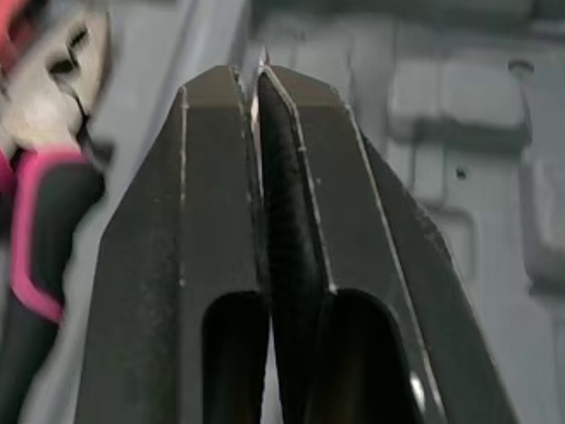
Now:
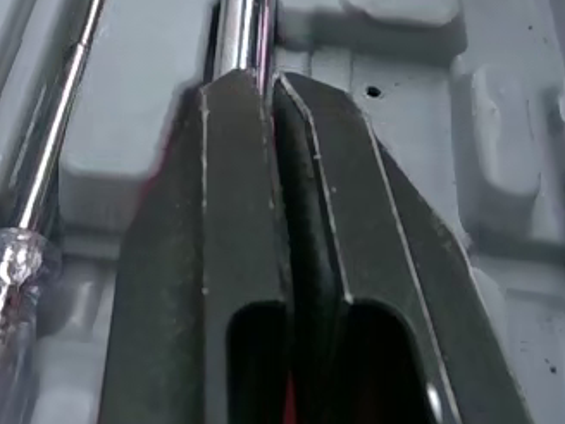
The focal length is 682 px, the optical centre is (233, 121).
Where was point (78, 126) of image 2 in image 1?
hidden
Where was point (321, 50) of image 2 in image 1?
[422, 144]
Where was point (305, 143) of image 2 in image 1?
on the gripper
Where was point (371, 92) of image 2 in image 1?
[459, 175]
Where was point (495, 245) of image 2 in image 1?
[549, 286]
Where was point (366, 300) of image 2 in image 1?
on the gripper
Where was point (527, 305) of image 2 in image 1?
out of view
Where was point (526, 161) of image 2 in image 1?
out of view
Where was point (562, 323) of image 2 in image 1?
out of view
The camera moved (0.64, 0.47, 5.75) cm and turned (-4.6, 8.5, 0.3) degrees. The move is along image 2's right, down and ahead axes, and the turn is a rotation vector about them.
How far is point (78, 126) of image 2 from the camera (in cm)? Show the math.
In image 1: hidden, so can't triangulate
Depth by eye: about 11.2 cm
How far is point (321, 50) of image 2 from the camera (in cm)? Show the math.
In image 1: (422, 144)
Lens distortion: small
Without the rotation = (422, 144) rotated by (4.6, -8.5, -0.3) degrees = (317, 89)
Parallax in y = 89 - 50 = 39 px
Pixels from centre = 89 - 121 = -32 px
Depth = (focal length * move down - pixels from centre * move ahead) / parallax = (682 * 0.47 - (-32) * 5.75) / 39 = (320.54 - (-184)) / 39 = 504.54 / 39 = 12.9 cm
